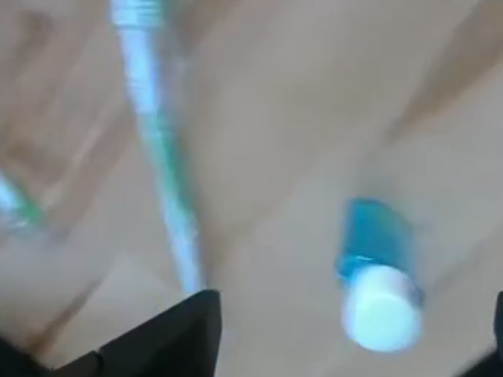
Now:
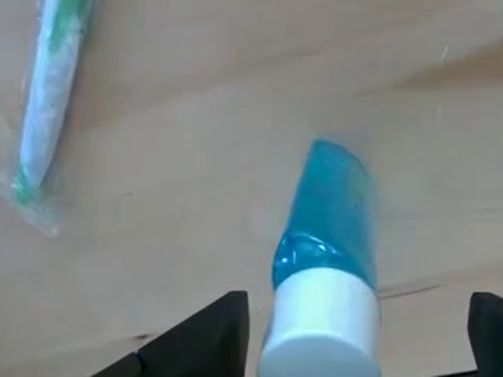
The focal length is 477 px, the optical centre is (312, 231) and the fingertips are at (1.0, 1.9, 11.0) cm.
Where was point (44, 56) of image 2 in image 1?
[181, 239]
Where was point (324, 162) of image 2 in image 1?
[360, 212]
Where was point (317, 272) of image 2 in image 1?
[367, 270]
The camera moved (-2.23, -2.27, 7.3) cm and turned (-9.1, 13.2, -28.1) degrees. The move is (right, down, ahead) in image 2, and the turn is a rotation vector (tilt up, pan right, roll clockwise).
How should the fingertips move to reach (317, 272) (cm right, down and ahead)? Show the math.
Match in image 1: (367, 270)
Lens distortion: small
Without the rotation = (367, 270) rotated by (9.1, -13.2, 28.1) degrees = (254, 191)
Disparity in y = 191 − 272 = -81 px
Pixels from centre = 191 − 231 = -40 px
Depth = (focal length × move down − pixels from centre × move ahead) / disparity = (477 × (-2.27) − (-40) × 7.3) / (-81) = (-1082.79 − (-292)) / (-81) = -790.79 / (-81) = 9.8 cm
Right of the camera = (x − centre x) × depth / focal length = (317 − 312) × 9.8 / 477 = 0.1 cm
Down from the camera = (y − centre y) × depth / focal length = (272 − 231) × 9.8 / 477 = 0.8 cm
From the fingertips = (right, down, depth) − fingertips = (0.1, 0.8, 9.8) − (1.0, 1.9, 11.0) = (-0.9, -1.1, -1.2) cm
Between the fingers? maybe
